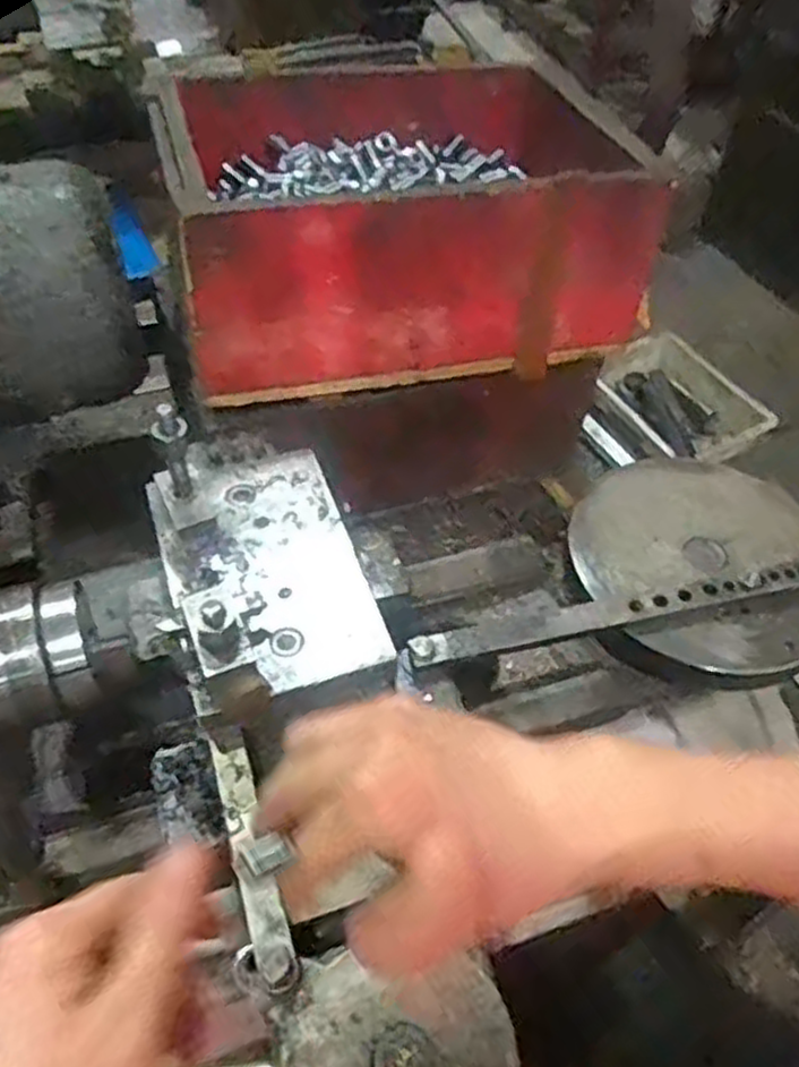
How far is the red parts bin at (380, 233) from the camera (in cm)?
70.7
